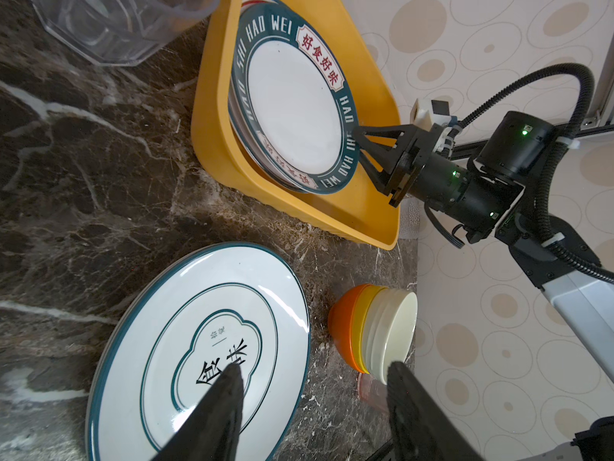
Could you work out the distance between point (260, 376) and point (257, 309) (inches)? 2.5in
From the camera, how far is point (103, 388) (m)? 0.150m
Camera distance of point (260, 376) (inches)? 10.3in
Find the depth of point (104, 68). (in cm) 18.4cm
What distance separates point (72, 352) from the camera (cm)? 16.4cm
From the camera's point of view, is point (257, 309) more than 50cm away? no
